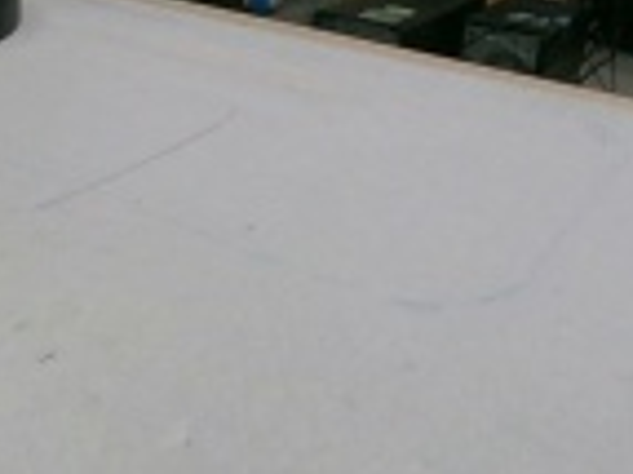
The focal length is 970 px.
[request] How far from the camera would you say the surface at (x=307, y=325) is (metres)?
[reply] Close to 0.251 m.
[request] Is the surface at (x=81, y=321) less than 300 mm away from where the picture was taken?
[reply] yep
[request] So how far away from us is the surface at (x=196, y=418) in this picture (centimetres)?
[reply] About 21.2 cm.
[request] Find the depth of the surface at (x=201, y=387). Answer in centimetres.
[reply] Estimated at 22.3 cm.
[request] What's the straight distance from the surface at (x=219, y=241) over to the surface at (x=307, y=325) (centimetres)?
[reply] 4.8 cm or so.
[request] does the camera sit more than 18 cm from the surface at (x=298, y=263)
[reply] yep
